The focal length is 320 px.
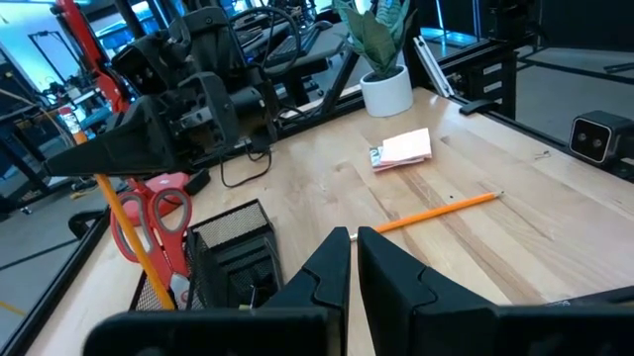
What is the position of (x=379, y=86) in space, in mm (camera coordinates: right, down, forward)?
(115, -182, 610)

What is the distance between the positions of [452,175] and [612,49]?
101.78 inches

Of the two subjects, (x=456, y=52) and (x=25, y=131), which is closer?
(x=456, y=52)

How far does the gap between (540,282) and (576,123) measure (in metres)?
0.20

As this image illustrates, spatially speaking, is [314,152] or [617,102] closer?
[314,152]

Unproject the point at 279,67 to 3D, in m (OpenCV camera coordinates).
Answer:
(-0.130, -0.374, 1.050)

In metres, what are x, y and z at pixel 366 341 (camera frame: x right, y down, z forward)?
(0.040, 0.138, 0.275)

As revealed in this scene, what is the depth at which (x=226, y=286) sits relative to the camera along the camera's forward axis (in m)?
0.35

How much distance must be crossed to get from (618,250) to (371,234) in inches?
11.65

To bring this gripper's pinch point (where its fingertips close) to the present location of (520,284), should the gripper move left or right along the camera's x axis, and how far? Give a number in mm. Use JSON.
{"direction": "right", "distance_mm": 162}

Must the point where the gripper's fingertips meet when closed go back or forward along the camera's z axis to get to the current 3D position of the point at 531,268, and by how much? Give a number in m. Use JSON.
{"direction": "forward", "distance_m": 0.171}

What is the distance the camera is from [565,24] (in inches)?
92.25

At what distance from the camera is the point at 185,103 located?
0.26m

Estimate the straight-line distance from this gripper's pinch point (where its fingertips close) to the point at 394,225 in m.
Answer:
0.28

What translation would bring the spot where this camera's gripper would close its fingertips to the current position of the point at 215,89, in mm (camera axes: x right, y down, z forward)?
(-85, -85, 120)

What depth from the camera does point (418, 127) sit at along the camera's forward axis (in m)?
0.56

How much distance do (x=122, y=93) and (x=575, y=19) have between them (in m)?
2.96

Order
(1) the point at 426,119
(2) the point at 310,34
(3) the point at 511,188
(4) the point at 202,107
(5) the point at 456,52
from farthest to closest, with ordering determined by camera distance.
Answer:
1. (2) the point at 310,34
2. (5) the point at 456,52
3. (1) the point at 426,119
4. (3) the point at 511,188
5. (4) the point at 202,107

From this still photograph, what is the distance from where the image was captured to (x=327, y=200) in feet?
1.53

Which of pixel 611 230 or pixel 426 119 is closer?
pixel 611 230

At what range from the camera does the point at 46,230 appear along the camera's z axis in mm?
2845

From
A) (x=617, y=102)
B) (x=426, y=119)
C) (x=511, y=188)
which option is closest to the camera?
(x=511, y=188)

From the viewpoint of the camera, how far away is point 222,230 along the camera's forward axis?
0.44 m

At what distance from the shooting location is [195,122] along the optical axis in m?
0.24

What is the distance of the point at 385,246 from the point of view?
0.287 ft

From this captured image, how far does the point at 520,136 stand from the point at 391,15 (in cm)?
30.2

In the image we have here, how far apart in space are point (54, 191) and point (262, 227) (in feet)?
13.51
